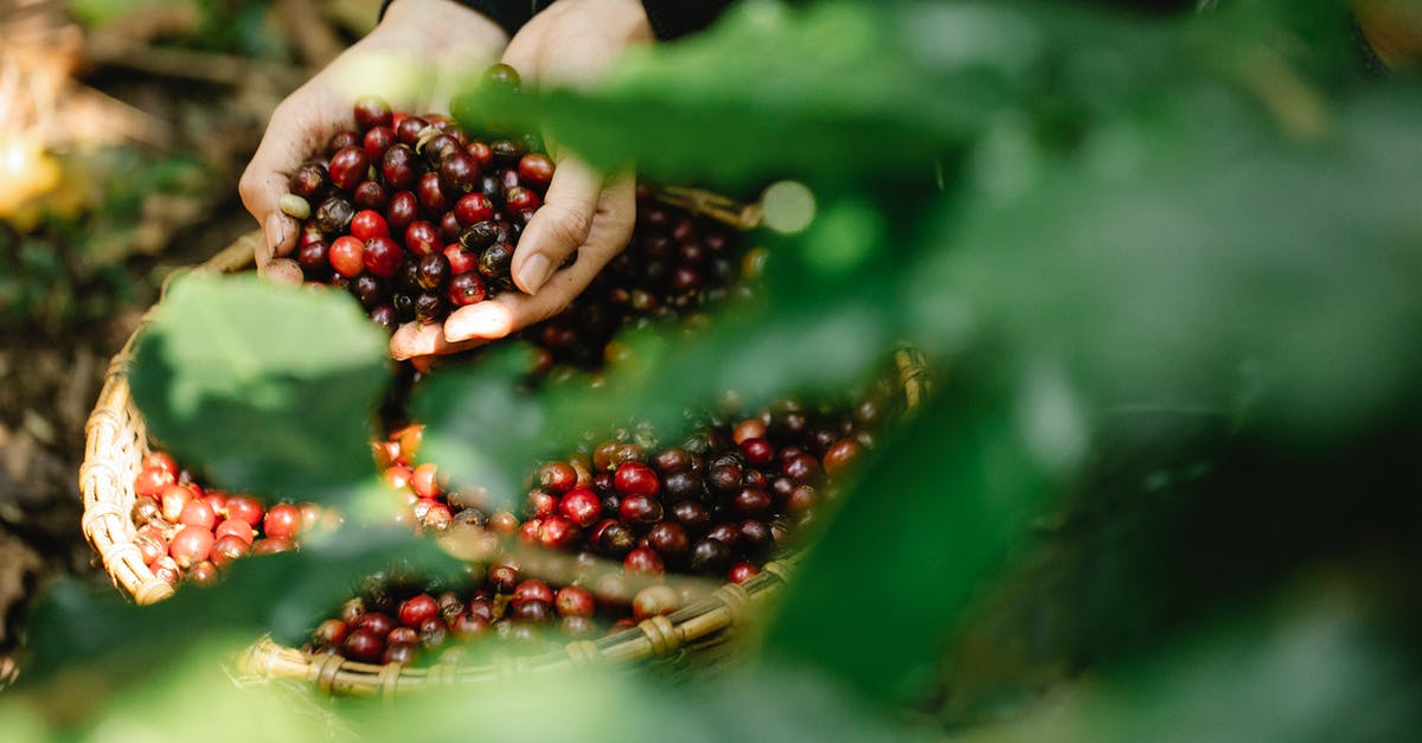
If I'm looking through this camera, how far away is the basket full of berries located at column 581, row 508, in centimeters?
60

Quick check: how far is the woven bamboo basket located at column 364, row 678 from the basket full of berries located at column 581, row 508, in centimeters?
14

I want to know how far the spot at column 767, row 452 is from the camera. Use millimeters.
642

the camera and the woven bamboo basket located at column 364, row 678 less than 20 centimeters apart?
no

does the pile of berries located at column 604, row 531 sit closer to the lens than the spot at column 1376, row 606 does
no

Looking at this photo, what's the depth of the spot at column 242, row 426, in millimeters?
319

